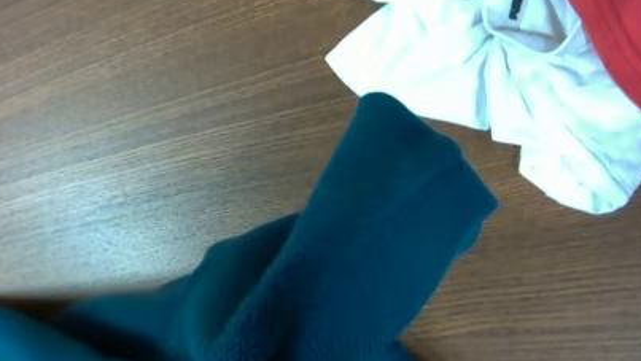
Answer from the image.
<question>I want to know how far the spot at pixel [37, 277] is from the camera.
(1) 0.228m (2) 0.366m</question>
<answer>2</answer>
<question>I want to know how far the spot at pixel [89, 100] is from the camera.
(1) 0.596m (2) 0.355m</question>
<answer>2</answer>
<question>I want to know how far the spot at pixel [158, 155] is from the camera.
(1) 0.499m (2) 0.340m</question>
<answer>2</answer>
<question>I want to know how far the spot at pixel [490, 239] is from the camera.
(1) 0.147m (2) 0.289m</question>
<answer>2</answer>
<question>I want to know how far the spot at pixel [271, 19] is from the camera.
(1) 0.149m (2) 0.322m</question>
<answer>2</answer>
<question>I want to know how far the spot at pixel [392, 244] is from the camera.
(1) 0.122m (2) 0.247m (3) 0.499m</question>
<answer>1</answer>
